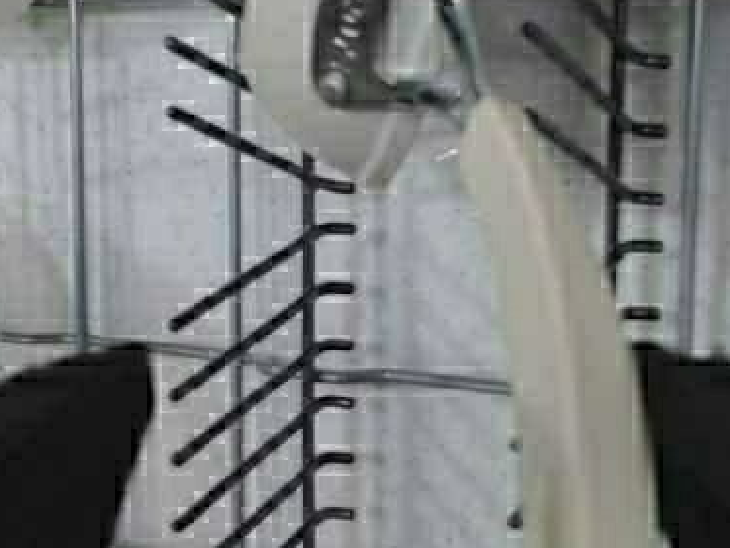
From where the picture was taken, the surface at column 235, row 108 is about 42.6 cm away.
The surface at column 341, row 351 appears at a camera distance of 40.5 cm.
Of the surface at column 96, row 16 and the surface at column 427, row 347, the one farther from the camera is the surface at column 96, row 16.
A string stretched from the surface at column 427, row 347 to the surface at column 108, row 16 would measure 17.0 cm.
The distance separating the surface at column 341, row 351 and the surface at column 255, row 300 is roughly 4.9 cm.
